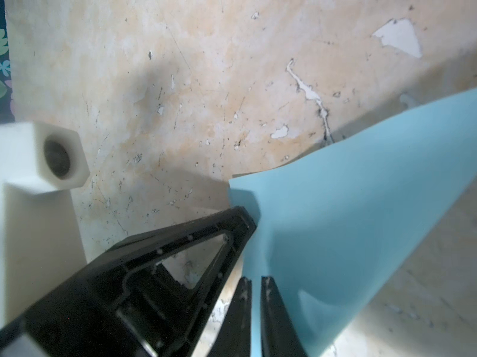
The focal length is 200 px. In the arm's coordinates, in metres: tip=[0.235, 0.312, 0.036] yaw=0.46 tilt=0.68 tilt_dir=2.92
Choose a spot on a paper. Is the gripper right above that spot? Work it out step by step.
Paper: at (345, 210)
Going straight down, the gripper lands at: (273, 265)
Error right in the picture ≈ 0.037 m
Error up in the picture ≈ 0.034 m
Picture right, in the arm's axes = (cos(yaw), sin(yaw)) = (cos(0.46), sin(0.46)) = (0.896, 0.444)
Picture up, in the arm's axes = (-sin(yaw), cos(yaw)) = (-0.444, 0.896)
Move = error right · picture right + error up · picture up = 0.037 · (0.896, 0.444) + 0.034 · (-0.444, 0.896) = (0.018, 0.047) m
Target = tip + move = (0.235, 0.312) + (0.018, 0.047) = (0.253, 0.359) m
Length of the move = √(0.018² + 0.047²) = 0.050 m
Lined up (within 0.02 m)? 0.050 ≥ 0.02, so no
